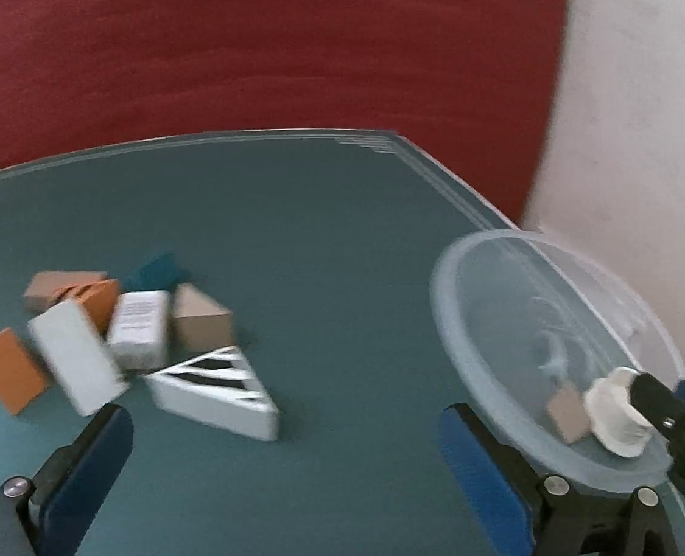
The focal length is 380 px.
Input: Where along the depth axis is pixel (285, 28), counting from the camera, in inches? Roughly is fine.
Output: Looks like 19 inches.
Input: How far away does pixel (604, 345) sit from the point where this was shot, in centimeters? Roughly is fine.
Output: 22 centimeters from the camera.
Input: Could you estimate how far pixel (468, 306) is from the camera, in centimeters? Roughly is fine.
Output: Approximately 22 centimeters.
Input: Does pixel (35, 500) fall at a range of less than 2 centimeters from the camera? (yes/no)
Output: no
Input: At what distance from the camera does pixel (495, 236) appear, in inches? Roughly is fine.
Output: 10 inches, roughly.
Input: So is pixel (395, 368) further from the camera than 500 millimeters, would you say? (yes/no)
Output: no
